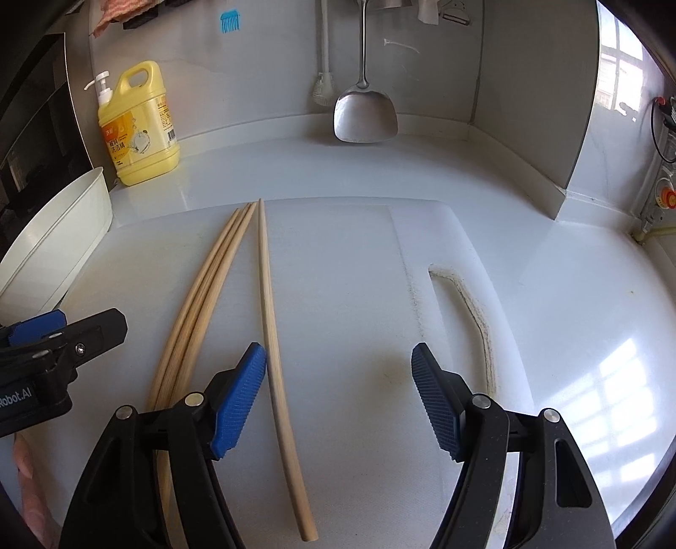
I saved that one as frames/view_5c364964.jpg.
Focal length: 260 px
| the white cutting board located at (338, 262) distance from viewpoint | 168 millimetres |
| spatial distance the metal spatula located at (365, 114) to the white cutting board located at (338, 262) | 274 millimetres |
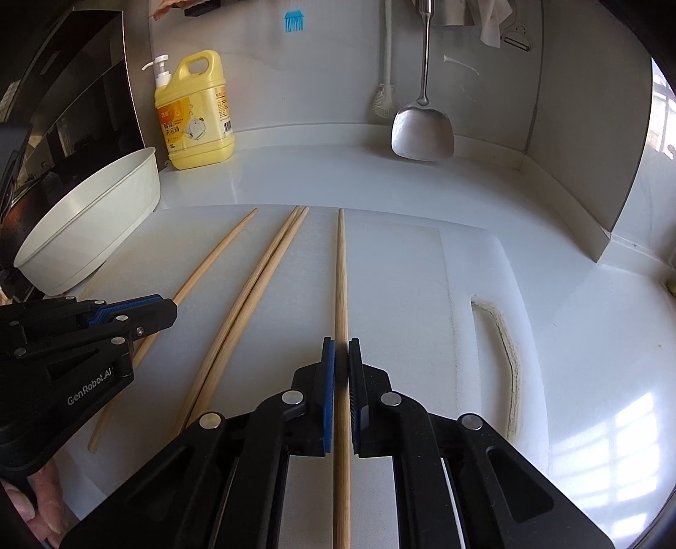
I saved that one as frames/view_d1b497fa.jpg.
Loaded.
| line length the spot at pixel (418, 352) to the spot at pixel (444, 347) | 16 millimetres |
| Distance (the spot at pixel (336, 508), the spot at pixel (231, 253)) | 180 millimetres |
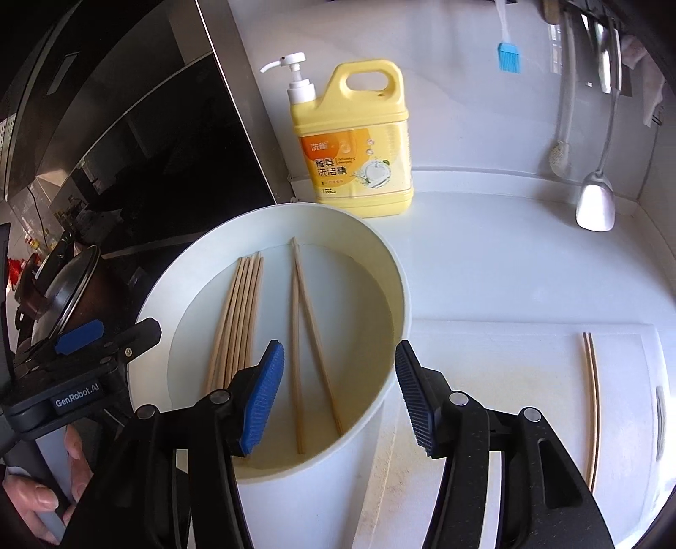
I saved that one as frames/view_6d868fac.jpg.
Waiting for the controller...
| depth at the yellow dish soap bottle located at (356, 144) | 269 millimetres |
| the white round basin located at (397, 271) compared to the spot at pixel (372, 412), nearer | The spot at pixel (372, 412) |
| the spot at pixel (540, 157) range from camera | 284 millimetres |
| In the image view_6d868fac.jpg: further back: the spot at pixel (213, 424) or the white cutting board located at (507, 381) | The white cutting board located at (507, 381) |
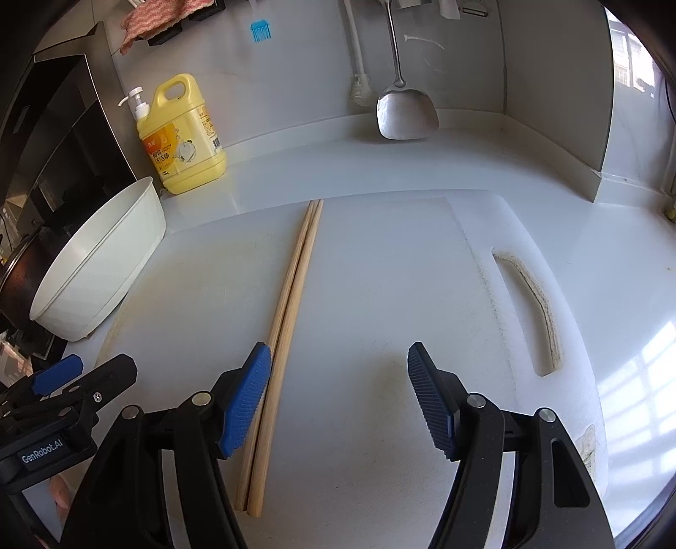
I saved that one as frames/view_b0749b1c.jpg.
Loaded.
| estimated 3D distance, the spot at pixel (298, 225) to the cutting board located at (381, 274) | 94 millimetres |
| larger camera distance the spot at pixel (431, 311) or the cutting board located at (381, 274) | The cutting board located at (381, 274) |
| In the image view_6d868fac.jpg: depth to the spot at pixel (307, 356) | 229 millimetres |
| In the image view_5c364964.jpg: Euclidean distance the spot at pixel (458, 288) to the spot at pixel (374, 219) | 86 millimetres |
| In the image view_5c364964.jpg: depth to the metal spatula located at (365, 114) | 310 millimetres |
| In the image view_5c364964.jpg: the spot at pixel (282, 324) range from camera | 138 millimetres |
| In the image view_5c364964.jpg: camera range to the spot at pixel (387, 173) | 276 millimetres |
